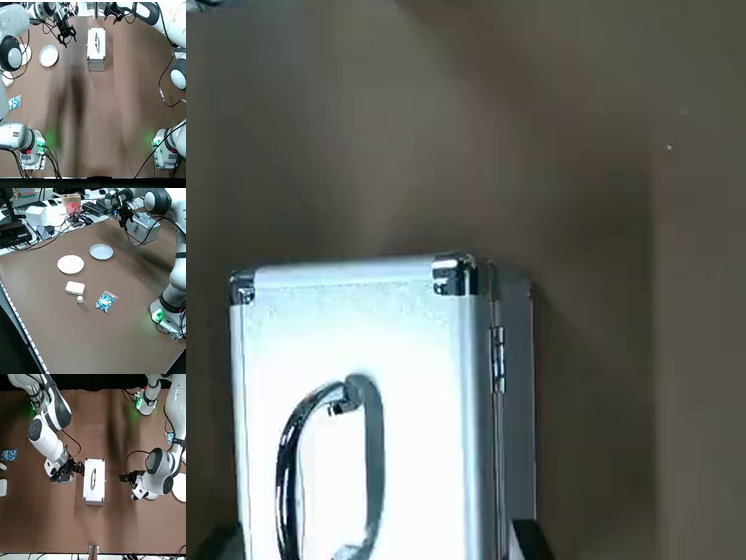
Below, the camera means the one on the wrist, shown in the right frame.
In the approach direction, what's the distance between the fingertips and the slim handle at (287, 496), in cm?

12.2 centimetres

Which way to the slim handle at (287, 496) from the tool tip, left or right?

Left

